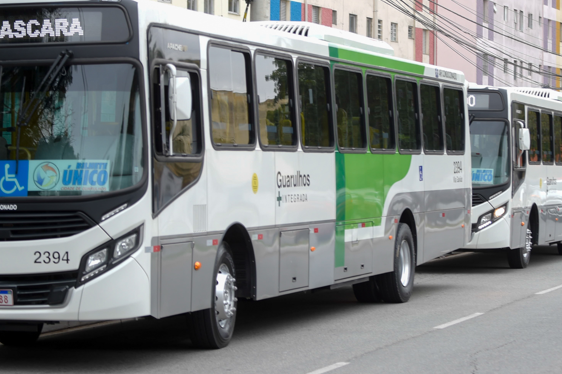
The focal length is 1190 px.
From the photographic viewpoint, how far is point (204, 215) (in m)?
11.0

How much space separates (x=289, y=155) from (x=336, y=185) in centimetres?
130

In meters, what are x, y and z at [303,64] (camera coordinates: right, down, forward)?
(0.26, -1.38, 13.41)

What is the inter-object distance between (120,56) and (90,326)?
4.62 meters

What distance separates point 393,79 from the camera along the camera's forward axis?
16.0 m

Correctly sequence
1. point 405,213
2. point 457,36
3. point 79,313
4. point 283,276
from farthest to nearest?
point 457,36
point 405,213
point 283,276
point 79,313

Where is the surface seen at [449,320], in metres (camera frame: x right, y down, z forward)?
(1.98, 1.58, 14.09)

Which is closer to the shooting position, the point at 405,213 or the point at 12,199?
the point at 12,199

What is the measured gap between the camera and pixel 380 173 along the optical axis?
50.3ft

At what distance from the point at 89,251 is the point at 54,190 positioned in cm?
59

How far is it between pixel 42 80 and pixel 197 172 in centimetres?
168

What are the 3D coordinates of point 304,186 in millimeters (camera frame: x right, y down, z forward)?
(258, -3, 13180)

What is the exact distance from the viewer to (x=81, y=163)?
9893 millimetres

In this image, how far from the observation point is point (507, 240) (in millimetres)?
21503

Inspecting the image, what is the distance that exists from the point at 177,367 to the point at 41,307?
136 cm

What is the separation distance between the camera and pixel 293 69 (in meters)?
13.1

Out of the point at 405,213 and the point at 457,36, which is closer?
the point at 405,213

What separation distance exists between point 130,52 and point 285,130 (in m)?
3.19

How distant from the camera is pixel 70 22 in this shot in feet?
33.3

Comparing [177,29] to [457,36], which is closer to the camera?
[177,29]

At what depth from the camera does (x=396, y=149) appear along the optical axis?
15889mm

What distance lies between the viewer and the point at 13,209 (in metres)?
9.91

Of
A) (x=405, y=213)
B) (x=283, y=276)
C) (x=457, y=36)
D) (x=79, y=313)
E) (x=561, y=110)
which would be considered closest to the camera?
(x=79, y=313)
